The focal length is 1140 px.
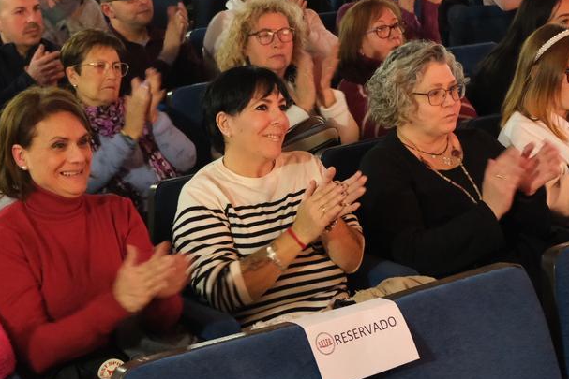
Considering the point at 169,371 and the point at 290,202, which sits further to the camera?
the point at 290,202

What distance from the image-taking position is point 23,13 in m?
3.79

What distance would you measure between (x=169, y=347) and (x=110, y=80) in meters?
1.08

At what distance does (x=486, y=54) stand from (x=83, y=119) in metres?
2.22

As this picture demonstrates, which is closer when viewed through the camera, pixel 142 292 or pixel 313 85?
pixel 142 292

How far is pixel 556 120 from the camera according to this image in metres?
3.16

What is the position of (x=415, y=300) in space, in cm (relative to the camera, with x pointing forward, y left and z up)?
(196, -22, -19)

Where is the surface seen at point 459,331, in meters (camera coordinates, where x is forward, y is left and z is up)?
(1.99, -0.30, -0.24)

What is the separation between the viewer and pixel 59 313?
2240 millimetres

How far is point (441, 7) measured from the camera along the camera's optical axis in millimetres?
6046

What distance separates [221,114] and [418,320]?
0.85m

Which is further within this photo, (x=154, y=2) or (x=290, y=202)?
(x=154, y=2)

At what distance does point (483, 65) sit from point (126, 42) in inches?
50.0

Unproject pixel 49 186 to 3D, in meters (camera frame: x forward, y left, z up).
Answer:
(2.30, 0.48, 0.01)

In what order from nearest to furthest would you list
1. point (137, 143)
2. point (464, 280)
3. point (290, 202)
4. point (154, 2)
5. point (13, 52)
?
point (464, 280) < point (290, 202) < point (137, 143) < point (13, 52) < point (154, 2)

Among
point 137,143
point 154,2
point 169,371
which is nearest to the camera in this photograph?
point 169,371

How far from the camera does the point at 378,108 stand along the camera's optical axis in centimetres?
284

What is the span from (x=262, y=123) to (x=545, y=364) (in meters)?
0.85

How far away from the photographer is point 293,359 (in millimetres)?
1800

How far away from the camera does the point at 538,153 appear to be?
2.77m

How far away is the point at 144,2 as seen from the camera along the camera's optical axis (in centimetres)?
408

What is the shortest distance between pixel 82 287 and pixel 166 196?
486 millimetres

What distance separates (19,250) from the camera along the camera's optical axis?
2199mm
